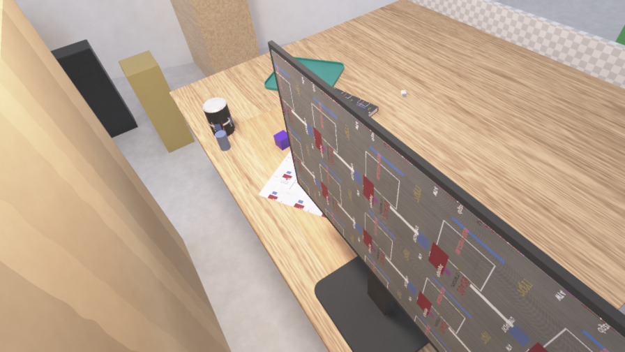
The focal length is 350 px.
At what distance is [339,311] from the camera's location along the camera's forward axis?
2.328 ft

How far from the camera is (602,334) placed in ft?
0.779

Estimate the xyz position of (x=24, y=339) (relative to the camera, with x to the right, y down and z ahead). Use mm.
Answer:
(-260, 148, 317)

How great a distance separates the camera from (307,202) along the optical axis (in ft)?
3.011

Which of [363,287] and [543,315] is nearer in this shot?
[543,315]

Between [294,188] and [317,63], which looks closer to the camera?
[294,188]

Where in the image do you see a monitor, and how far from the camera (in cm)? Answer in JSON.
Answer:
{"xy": [425, 244], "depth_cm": 39.4}

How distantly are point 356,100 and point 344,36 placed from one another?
1.590 ft

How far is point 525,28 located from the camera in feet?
4.125

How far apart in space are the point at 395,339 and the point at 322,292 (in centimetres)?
16.8

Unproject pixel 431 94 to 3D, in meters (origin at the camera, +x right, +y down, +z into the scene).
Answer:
(0.395, -0.270, 1.166)

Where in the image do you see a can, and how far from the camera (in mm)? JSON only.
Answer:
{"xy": [218, 116], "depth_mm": 1065}

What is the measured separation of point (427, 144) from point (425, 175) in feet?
2.378

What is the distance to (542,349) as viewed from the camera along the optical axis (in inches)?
11.82

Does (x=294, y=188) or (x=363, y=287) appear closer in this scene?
(x=363, y=287)

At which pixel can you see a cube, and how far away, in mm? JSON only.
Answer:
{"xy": [281, 140], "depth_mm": 1037}

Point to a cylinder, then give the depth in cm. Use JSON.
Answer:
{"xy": [222, 140], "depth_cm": 105.8}

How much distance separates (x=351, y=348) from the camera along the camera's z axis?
0.660 meters

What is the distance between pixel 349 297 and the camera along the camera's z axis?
727mm

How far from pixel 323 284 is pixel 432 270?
0.383 meters

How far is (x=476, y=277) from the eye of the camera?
13.25 inches
